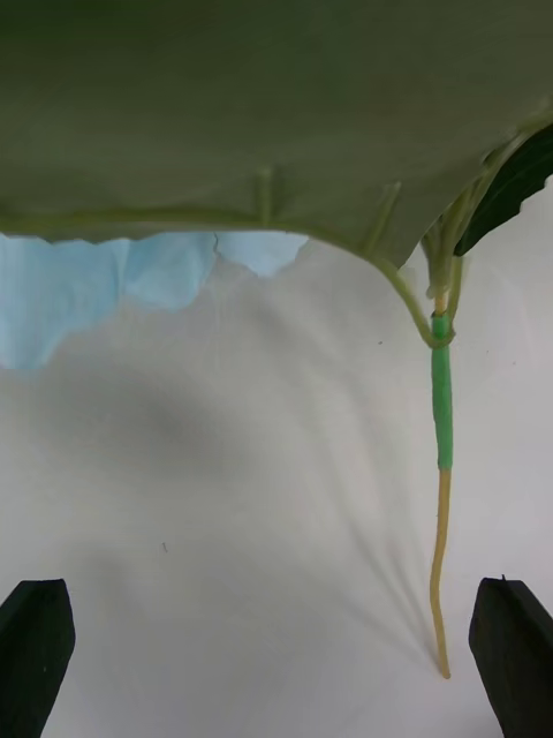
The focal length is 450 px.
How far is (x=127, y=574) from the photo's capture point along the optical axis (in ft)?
0.518

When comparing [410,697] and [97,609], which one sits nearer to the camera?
[97,609]

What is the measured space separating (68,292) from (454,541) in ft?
0.531

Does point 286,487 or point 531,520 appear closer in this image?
point 286,487

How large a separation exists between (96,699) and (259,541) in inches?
3.67

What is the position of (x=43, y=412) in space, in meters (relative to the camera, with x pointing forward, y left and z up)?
(0.136, 0.070, -0.013)

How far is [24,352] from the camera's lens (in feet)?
0.425

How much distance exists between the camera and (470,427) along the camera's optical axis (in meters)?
0.159

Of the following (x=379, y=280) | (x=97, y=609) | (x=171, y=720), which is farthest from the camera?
(x=171, y=720)

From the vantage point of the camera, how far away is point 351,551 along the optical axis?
16.8cm

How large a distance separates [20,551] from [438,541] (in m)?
0.150

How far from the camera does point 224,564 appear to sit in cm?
16.2

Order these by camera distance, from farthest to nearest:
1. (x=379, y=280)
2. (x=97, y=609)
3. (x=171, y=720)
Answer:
(x=171, y=720) > (x=97, y=609) > (x=379, y=280)

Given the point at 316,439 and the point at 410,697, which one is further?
the point at 410,697

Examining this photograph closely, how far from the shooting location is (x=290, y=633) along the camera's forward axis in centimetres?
17.7

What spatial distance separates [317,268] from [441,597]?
0.143 m

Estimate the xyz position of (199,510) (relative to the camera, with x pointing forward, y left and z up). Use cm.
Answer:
(15.4, 2.5, -4.8)

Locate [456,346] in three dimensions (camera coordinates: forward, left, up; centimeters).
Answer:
(14.8, -6.0, 0.7)

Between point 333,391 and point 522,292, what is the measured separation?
69 mm

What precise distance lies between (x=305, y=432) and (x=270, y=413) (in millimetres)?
14

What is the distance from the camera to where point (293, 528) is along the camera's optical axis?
16.1cm

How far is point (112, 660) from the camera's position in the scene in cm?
16.8

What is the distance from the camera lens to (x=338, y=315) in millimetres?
140
